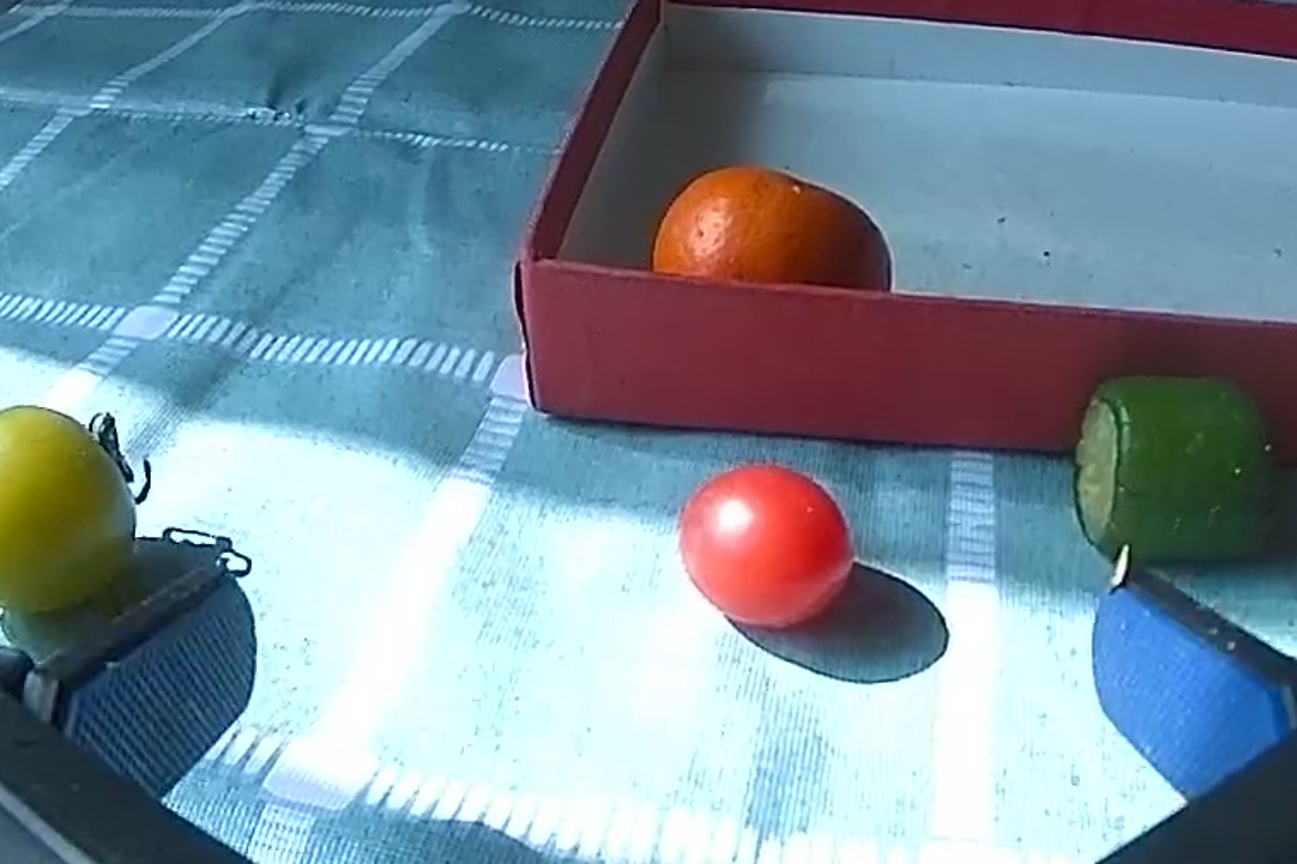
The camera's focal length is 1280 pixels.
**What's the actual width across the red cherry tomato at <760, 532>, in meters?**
Something like 0.027 meters.

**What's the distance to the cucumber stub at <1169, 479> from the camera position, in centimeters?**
The cucumber stub at <1169, 479> sits about 19.9 centimeters away.

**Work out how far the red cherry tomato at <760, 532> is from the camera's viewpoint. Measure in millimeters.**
The red cherry tomato at <760, 532> sits about 193 millimeters away.

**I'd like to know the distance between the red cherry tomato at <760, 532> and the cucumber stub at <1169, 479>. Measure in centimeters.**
~6.9 centimeters

